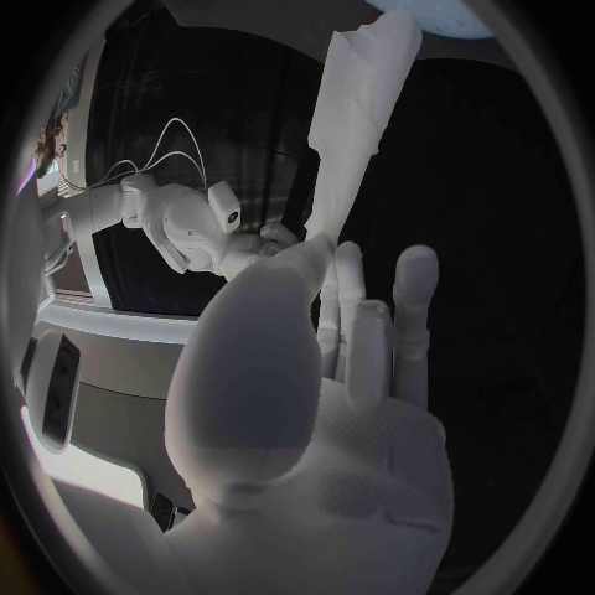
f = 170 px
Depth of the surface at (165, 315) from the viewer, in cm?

Around 127.0 centimeters

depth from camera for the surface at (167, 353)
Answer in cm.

Around 111.5 centimeters

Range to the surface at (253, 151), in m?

Around 0.859 meters

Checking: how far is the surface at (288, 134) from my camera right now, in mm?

Around 845 millimeters

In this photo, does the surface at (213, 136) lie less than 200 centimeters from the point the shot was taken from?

Yep

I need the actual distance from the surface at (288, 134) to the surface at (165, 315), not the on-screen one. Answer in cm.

Around 155.2 centimeters

